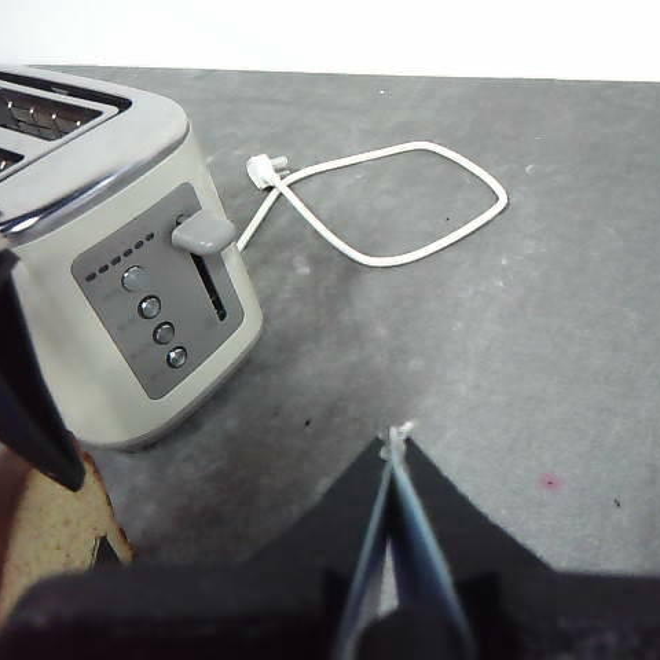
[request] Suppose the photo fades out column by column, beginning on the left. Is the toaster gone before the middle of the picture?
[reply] Yes.
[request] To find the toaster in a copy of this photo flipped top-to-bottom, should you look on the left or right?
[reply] Left.
